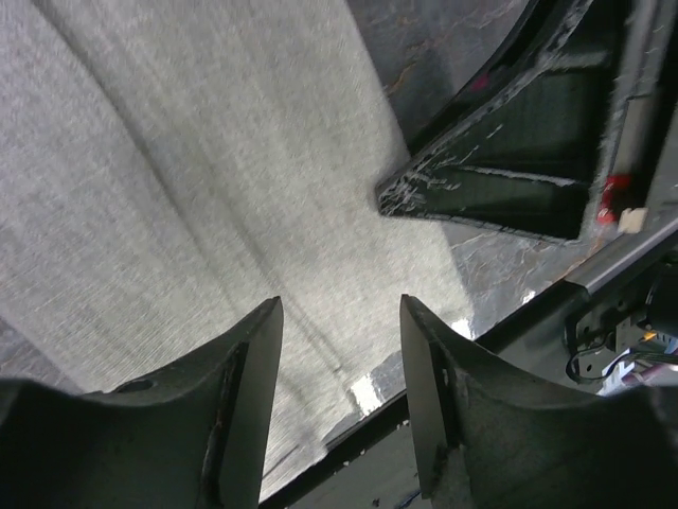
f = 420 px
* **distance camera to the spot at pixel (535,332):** 0.296 m
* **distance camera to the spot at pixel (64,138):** 0.141 m
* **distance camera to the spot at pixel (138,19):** 0.141 m
